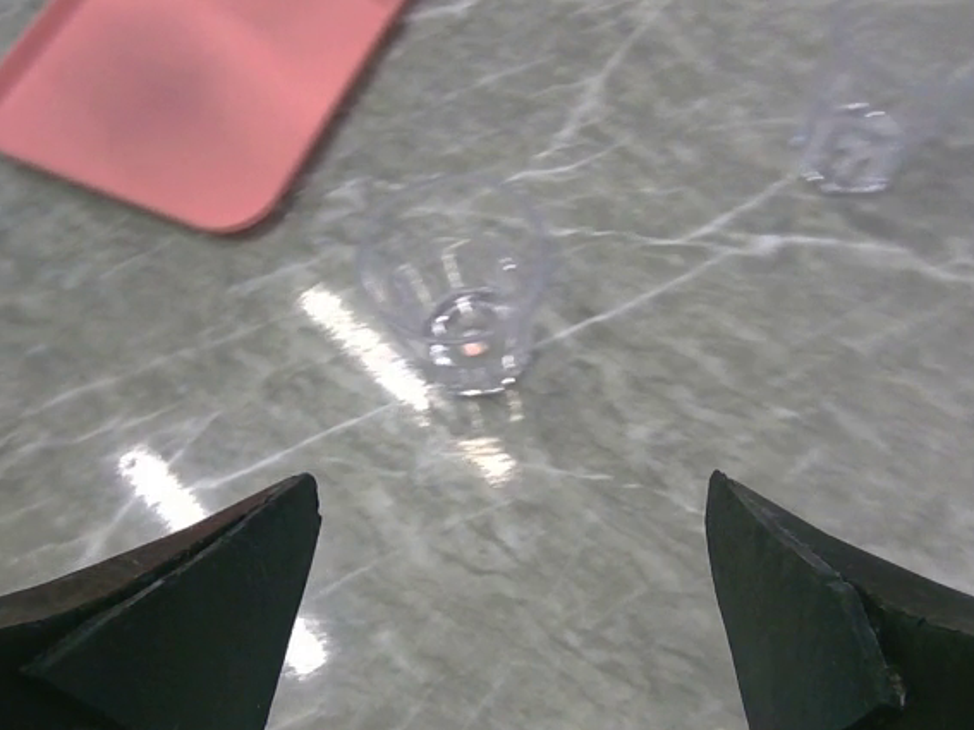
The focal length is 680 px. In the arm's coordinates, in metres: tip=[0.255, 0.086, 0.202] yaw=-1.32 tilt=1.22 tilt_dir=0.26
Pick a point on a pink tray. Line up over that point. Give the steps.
Pink tray: at (181, 107)
Going straight down, the gripper lands at: (536, 581)
Offset right in the picture ~ -0.228 m
Offset up in the picture ~ 0.295 m
Picture right, in the arm's axes = (cos(yaw), sin(yaw)) = (cos(-1.32), sin(-1.32)) = (0.248, -0.969)
Picture up, in the arm's axes = (-sin(yaw), cos(yaw)) = (0.969, 0.248)
Move = offset right * picture right + offset up * picture up = -0.228 * (0.248, -0.969) + 0.295 * (0.969, 0.248) = (0.229, 0.294) m
Goal = tip + move = (0.255, 0.086) + (0.229, 0.294) = (0.484, 0.380) m
Length of the move = sqrt(0.229**2 + 0.294**2) = 0.373 m
Lined up to begin with (within 0.02 m)? 0.373 >= 0.02, so no
